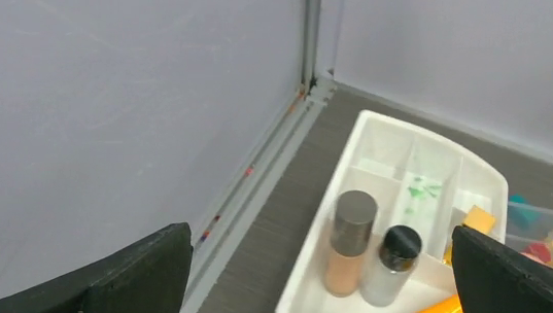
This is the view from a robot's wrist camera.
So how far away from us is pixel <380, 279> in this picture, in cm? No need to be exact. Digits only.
34
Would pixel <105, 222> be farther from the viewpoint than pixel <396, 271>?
yep
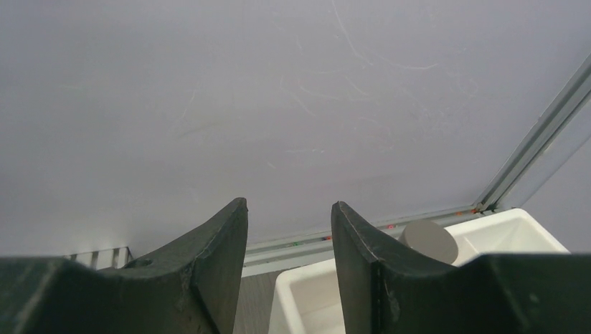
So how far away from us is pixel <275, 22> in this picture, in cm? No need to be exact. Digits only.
32
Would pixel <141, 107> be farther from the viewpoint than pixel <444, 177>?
nope
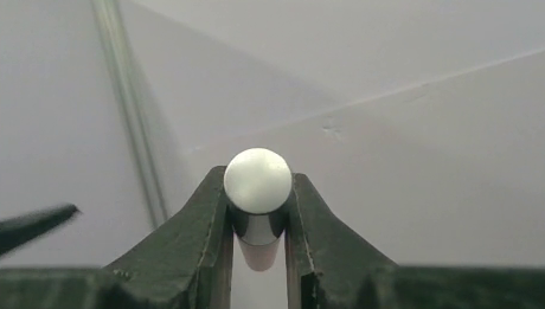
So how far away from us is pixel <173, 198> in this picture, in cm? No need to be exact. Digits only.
87
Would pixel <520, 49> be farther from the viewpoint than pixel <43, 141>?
nope
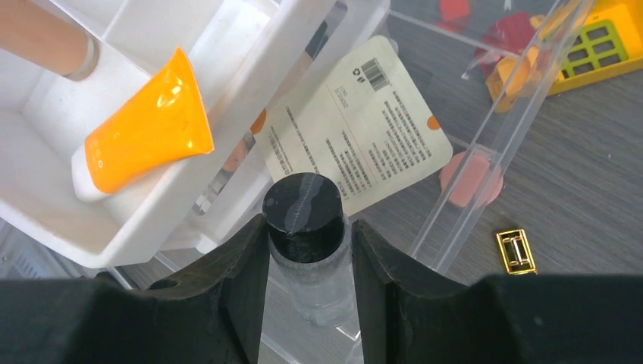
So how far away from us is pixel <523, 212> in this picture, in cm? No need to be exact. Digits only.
31
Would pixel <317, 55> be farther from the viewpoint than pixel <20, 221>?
yep
